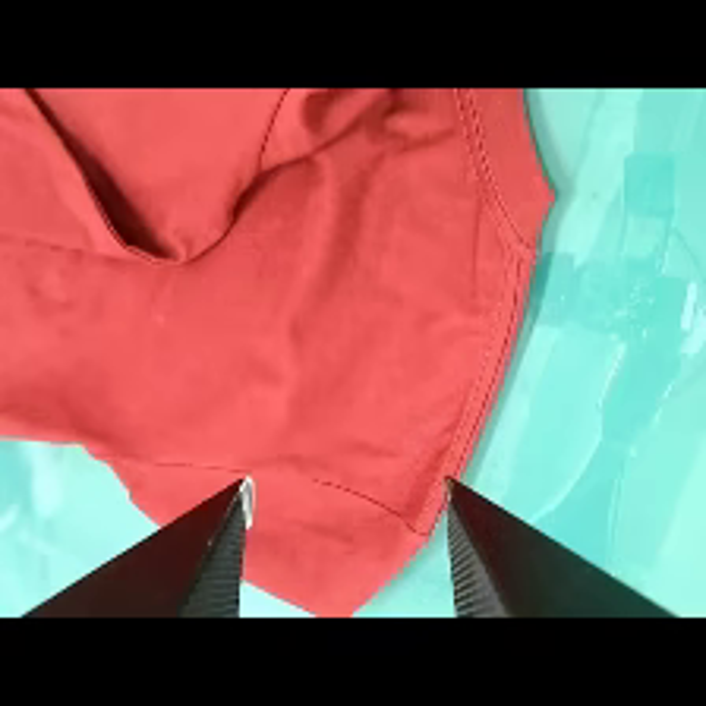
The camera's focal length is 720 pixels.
Query: Give the depth of the point at x=590, y=275 relative to the camera.
Result: 33.0 cm
Query: Tell me if the point at x=348, y=168 is farther away than the point at x=111, y=549.
Result: No
Query: Give the depth of the point at x=162, y=480 relative to the camera.
Result: 43.3 cm
